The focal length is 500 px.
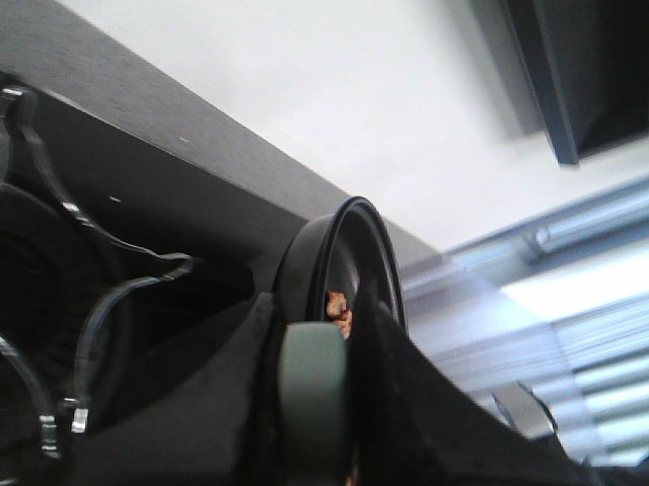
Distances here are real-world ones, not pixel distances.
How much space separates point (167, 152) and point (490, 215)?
0.753 metres

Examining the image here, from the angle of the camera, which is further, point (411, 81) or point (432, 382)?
point (411, 81)

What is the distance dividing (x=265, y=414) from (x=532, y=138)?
792 mm

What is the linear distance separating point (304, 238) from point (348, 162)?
554mm

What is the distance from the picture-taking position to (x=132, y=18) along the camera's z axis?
43.6cm

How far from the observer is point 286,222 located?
0.603 metres

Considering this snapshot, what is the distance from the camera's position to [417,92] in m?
0.611

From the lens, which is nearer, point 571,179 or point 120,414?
point 120,414

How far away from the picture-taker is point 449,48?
55.0cm

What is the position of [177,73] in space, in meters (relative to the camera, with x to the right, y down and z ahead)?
(-0.149, -0.149, 0.504)

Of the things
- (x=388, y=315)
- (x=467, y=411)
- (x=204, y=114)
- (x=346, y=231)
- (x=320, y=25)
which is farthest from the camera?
(x=204, y=114)

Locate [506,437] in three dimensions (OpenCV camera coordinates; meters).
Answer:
(0.024, 0.029, 0.067)

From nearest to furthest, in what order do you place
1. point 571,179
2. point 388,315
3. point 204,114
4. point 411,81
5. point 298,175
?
1. point 388,315
2. point 204,114
3. point 411,81
4. point 298,175
5. point 571,179

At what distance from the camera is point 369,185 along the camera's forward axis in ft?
2.652

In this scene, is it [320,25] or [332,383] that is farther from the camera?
[320,25]

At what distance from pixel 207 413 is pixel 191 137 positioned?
46.2 centimetres

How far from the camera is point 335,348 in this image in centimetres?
9.9

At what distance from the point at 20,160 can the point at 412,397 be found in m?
0.236

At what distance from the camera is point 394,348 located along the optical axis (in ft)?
0.309

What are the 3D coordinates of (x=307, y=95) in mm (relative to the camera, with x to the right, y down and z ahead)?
(-20, -145, 575)

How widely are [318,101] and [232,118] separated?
0.341 ft

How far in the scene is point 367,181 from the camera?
0.792 metres

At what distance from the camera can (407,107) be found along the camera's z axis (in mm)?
634
